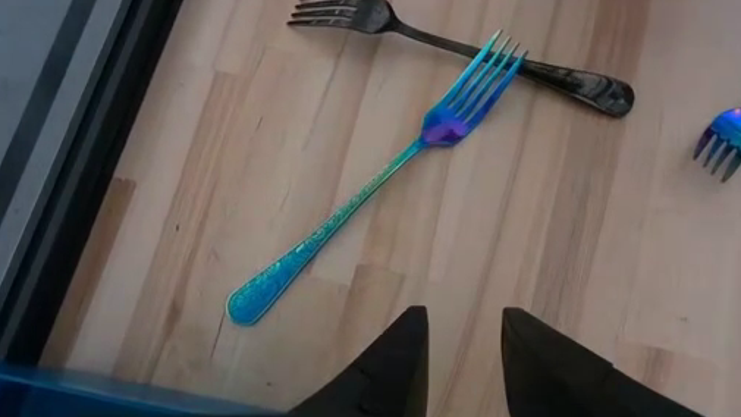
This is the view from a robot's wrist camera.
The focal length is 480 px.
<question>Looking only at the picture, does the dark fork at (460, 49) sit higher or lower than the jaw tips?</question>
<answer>higher</answer>
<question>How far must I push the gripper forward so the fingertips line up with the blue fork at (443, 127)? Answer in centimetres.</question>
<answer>16.8</answer>
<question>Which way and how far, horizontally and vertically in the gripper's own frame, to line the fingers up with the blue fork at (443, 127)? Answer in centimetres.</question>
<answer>left: 0.5, up: 3.1</answer>
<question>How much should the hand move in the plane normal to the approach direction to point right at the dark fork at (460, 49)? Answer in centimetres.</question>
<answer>right: 0.4, up: 7.1</answer>
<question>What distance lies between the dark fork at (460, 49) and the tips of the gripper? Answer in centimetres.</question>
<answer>20.5</answer>
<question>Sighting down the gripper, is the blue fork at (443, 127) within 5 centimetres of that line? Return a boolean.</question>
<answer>true</answer>
